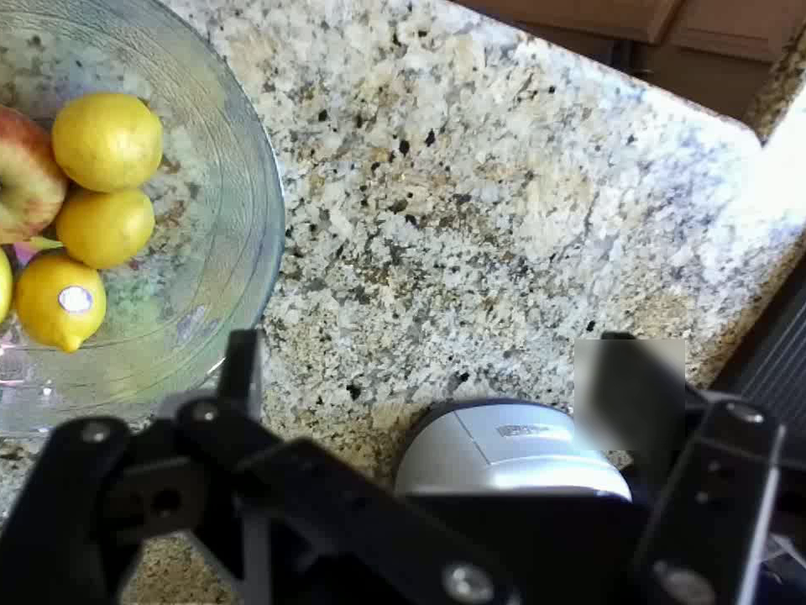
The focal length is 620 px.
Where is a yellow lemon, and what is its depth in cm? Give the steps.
Location: (60, 299)
Edge pixels: (19, 279), (100, 324)
Size in pixels = sqrt((100 - 19)**2 + (324 - 279)**2) = 93 px
Actual size ~ 5.9 cm
Distance = focal length * actual size / size in pixels = 620 * 5.9 / 93 = 39.3 cm
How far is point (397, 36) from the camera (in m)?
0.438
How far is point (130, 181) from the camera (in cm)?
37.5
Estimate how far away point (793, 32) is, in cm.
54.4
